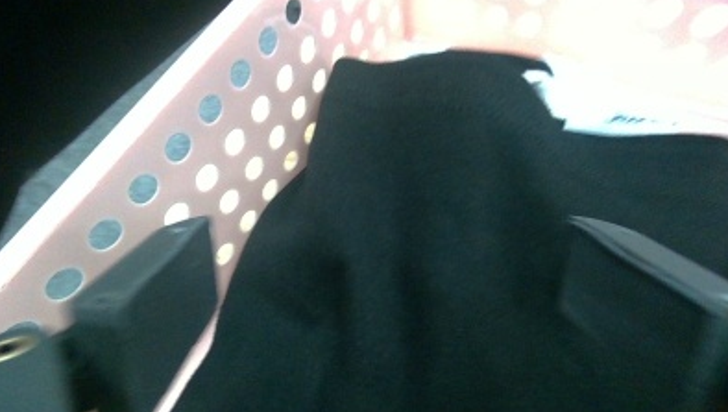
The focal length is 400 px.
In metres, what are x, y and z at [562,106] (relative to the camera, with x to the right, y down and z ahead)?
(0.073, -0.037, 0.150)

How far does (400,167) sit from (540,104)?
0.171 feet

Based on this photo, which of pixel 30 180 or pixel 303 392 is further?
pixel 30 180

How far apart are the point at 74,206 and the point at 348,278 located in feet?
0.24

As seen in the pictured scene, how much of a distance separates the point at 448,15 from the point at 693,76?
0.10 meters

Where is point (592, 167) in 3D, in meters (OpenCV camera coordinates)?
(0.075, -0.013, 0.133)

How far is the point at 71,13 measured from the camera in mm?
794

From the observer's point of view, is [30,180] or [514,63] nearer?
[514,63]

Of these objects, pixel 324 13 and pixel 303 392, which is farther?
pixel 324 13

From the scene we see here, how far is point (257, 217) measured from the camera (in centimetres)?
15.4

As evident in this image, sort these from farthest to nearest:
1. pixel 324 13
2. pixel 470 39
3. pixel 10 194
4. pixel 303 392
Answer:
1. pixel 10 194
2. pixel 470 39
3. pixel 324 13
4. pixel 303 392

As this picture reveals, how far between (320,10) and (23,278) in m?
0.12

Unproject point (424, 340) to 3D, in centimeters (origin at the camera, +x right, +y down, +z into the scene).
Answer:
(1.7, 3.8, 11.3)

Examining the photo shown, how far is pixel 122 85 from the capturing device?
0.94m

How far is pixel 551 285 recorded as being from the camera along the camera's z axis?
106mm

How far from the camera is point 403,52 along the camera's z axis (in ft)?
0.69

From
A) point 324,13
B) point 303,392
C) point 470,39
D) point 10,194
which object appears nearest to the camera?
point 303,392

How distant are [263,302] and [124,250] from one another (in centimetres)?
4.6

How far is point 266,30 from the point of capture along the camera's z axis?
0.408ft

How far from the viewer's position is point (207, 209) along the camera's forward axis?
129mm

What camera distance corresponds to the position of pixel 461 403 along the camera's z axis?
0.11 metres

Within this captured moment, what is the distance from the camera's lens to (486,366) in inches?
4.33

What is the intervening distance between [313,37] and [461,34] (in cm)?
8.5
